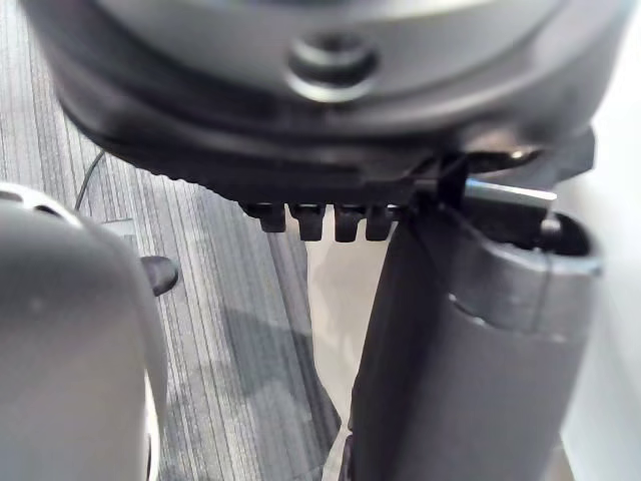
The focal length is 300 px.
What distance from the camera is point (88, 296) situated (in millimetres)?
106

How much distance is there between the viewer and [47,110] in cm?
49.1

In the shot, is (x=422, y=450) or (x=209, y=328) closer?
(x=422, y=450)

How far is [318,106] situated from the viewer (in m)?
0.048

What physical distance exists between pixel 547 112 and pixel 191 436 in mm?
617

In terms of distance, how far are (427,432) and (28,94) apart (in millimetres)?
745

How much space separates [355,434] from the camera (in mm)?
69

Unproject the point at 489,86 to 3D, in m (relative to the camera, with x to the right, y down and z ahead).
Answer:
(0.020, -0.022, 0.039)

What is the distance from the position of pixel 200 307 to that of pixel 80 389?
0.464 metres

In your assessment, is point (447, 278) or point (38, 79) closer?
point (447, 278)

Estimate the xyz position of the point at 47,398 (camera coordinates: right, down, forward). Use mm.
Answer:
(-80, 39, 82)

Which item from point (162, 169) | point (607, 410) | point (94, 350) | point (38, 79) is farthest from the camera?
point (38, 79)

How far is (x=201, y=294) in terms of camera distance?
0.530 meters

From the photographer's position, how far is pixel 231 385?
0.528 m

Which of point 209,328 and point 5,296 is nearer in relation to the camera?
point 5,296

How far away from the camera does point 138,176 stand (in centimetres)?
52.3

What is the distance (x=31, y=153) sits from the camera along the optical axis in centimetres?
47.5

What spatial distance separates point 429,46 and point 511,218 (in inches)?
1.01

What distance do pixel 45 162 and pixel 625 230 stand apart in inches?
28.06

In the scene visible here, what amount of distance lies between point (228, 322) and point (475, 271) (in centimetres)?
55.3

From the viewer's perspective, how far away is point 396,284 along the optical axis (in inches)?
2.32

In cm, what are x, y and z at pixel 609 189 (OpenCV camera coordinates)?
(13.7, -3.4, 14.6)

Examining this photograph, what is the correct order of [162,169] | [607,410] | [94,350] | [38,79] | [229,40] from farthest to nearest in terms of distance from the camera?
[38,79]
[607,410]
[94,350]
[162,169]
[229,40]
